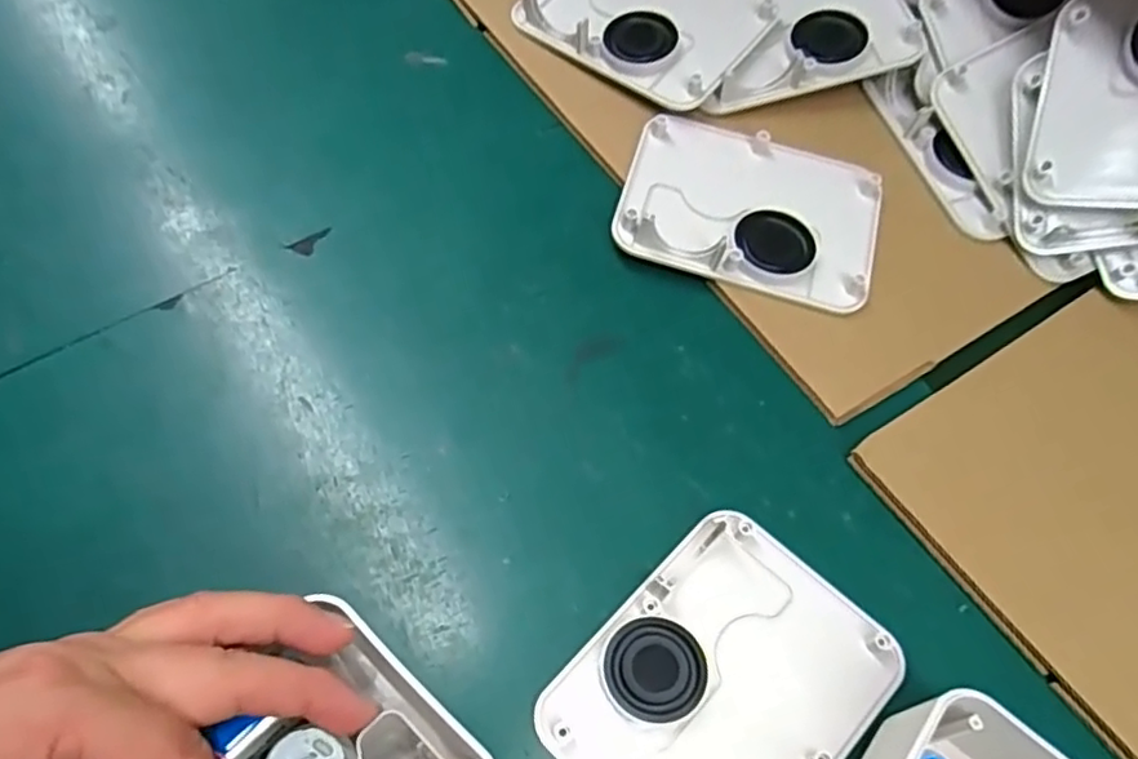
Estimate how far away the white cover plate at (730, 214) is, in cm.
38.4
